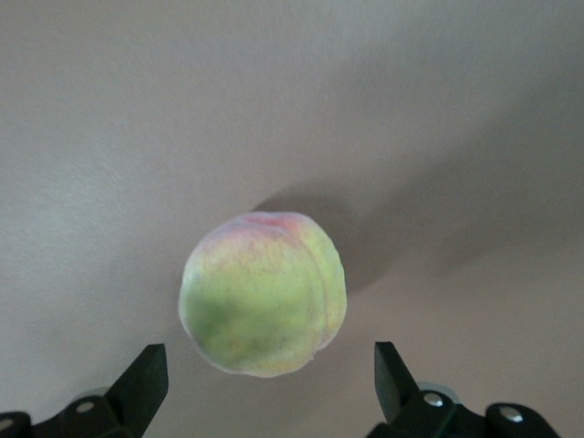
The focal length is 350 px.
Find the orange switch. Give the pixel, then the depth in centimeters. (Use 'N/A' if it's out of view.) N/A
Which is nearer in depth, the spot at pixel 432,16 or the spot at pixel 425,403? the spot at pixel 425,403
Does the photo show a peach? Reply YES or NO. YES
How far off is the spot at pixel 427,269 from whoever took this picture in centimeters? 20.9 centimetres
